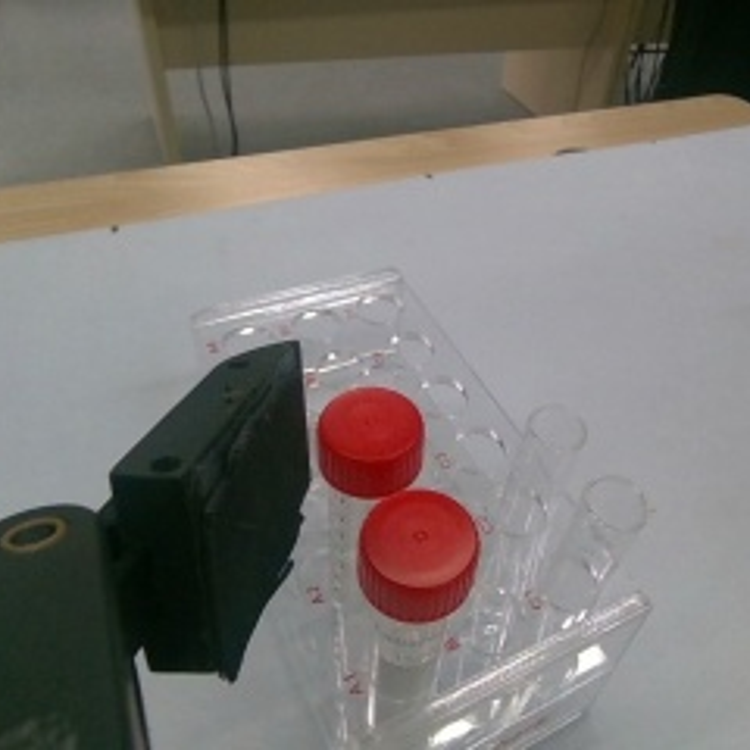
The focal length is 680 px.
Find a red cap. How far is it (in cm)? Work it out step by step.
Pixel: (420, 529)
Edge pixels: (417, 492), (417, 620)
Size in pixels = 620 − 492 = 128 px
Real size ≈ 2.2 cm
Distance from the camera = focal length × real size ÷ size in pixels = 680 × 2.2 ÷ 128 = 11.7 cm
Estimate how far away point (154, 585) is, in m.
0.07
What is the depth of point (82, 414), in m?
0.29
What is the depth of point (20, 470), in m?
0.26
